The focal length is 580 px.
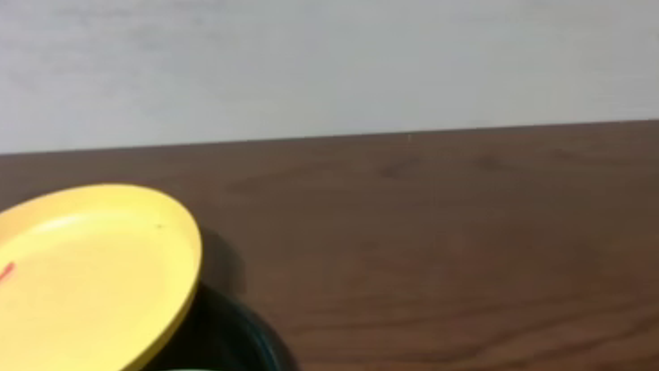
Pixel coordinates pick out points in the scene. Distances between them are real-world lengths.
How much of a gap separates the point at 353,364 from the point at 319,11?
14.07 inches

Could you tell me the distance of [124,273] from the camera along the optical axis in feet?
1.299

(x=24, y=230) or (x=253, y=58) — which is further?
(x=253, y=58)

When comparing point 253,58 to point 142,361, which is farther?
point 253,58

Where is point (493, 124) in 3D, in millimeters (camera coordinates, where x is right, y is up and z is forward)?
(176, 65, 607)

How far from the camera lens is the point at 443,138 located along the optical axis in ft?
1.957

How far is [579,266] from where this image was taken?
386 mm

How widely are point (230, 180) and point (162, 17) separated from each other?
0.170m

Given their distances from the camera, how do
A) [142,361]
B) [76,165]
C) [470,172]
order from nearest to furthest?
[142,361] → [470,172] → [76,165]

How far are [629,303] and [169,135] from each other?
48.2cm

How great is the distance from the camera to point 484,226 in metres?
0.444

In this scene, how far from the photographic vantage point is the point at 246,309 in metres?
0.355

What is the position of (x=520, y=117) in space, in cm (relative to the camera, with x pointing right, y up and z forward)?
(20.4, 7.3, 60.1)

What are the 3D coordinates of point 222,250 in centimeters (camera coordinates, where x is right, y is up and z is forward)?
(-7.9, -5.0, 45.8)

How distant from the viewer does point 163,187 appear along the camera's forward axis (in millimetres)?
562

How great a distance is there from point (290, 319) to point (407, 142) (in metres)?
0.277

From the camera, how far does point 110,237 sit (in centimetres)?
42.4

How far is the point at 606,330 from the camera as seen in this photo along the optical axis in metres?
0.329

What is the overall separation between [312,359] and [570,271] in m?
0.185

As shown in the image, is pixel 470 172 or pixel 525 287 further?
pixel 470 172

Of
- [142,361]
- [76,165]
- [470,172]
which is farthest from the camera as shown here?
[76,165]

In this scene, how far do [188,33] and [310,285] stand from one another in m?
0.308

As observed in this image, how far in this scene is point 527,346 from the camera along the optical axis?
32.6 centimetres
